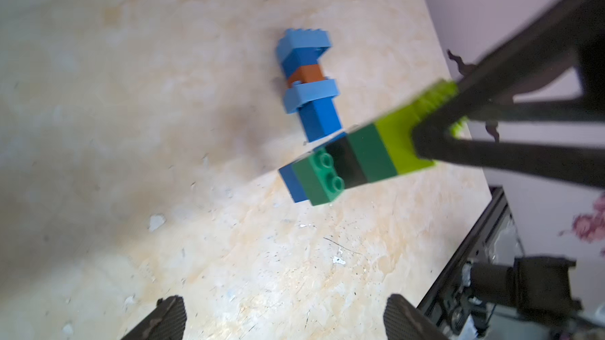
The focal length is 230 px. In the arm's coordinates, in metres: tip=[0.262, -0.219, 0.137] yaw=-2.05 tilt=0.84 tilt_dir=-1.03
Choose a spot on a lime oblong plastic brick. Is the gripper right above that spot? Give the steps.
Lime oblong plastic brick: at (399, 140)
Going straight down, the gripper lands at: (211, 270)
Offset right in the picture ≈ 0.052 m
Offset up in the picture ≈ 0.071 m
Picture right, in the arm's axes = (cos(yaw), sin(yaw)) = (cos(-2.05), sin(-2.05)) = (-0.461, -0.887)
Picture up, in the arm's axes = (-sin(yaw), cos(yaw)) = (0.887, -0.461)
Move = offset right × picture right + offset up × picture up = 0.052 × (-0.461, -0.887) + 0.071 × (0.887, -0.461) = (0.039, -0.079) m
Goal = tip + move = (0.262, -0.219) + (0.039, -0.079) = (0.301, -0.298) m
Length of the move = √(0.039² + (-0.079)²) = 0.088 m
Lined up (within 0.02 m)? 0.088 ≥ 0.02, so no
